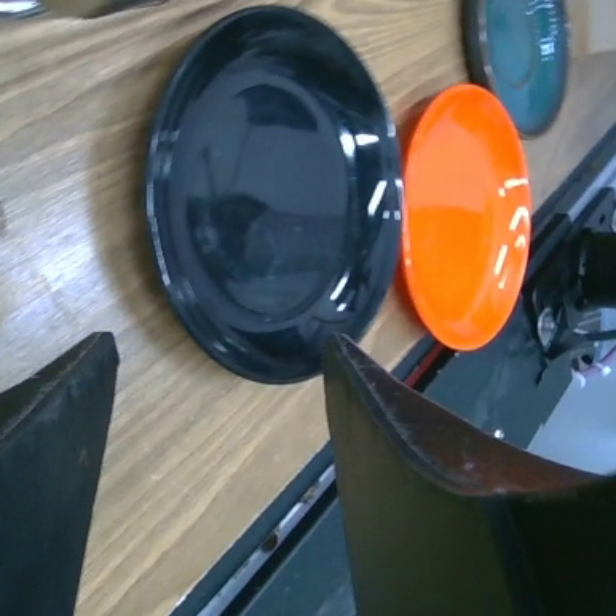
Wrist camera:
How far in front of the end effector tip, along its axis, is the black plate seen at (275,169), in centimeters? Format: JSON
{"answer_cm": 12.1}
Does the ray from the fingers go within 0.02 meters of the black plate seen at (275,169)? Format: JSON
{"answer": false}
